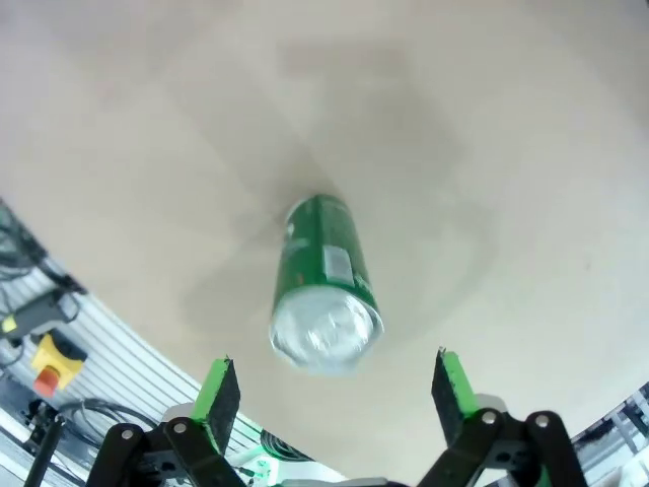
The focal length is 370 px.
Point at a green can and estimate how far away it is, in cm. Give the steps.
Position in the image: (328, 322)
Edges: (277, 279), (372, 289)
Span in the image = √((372 - 277)² + (289 - 279)²) = 96 px
True span ≈ 4.6 cm
Distance from the camera = focal length × true span / span in the image = 370 × 4.6 / 96 = 17.7 cm
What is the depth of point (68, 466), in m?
0.56
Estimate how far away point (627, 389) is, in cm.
44.8
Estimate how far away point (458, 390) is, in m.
0.11
